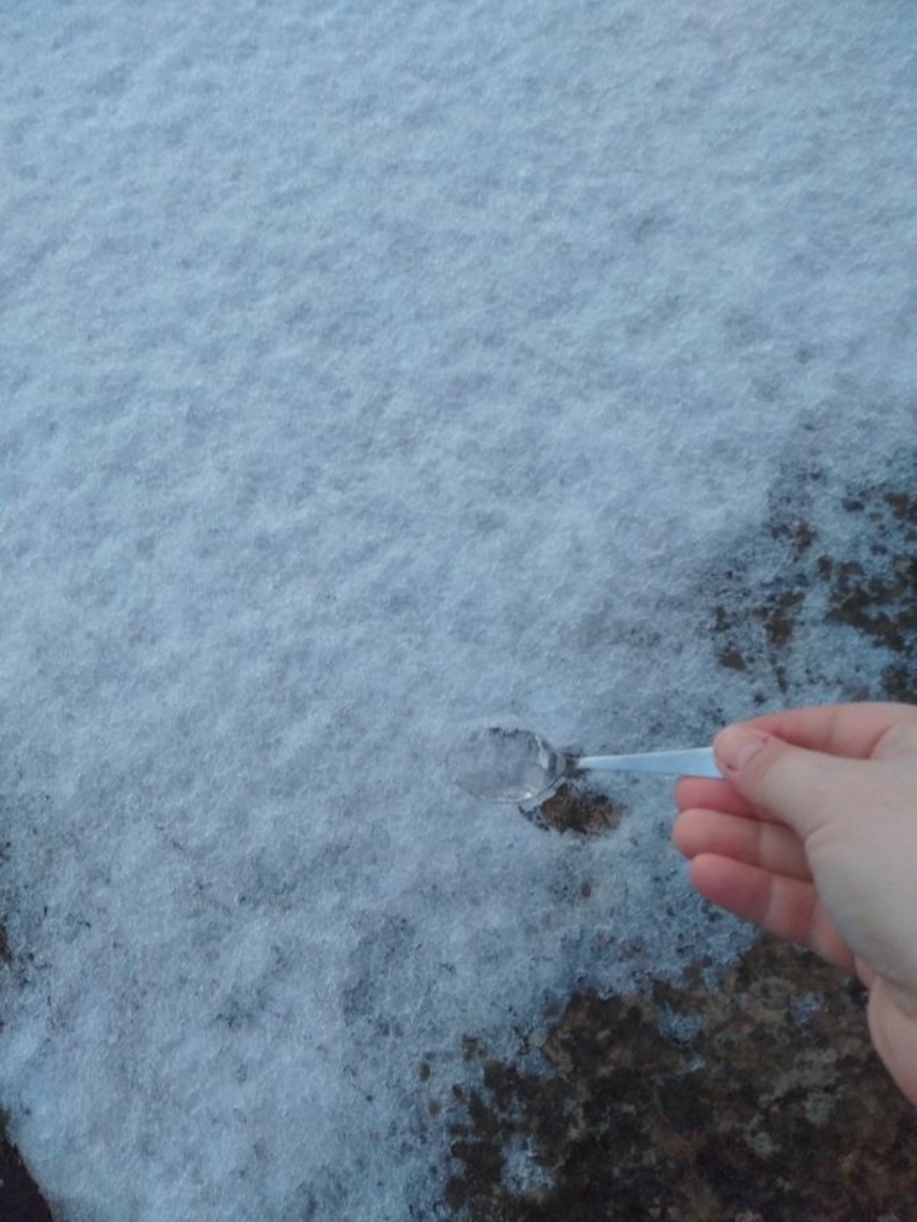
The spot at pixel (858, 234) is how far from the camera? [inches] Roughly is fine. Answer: Around 27in.
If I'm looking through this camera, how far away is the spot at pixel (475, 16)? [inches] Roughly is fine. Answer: Around 30in.
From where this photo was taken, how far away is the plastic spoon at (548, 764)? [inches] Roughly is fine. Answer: Around 24in.
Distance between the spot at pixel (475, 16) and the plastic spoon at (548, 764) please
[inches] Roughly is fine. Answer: Around 14in.
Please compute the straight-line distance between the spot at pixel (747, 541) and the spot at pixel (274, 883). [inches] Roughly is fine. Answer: Around 8in.
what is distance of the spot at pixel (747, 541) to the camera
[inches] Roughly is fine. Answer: Around 25in.
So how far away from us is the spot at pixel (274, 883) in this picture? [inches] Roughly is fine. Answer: Around 24in.
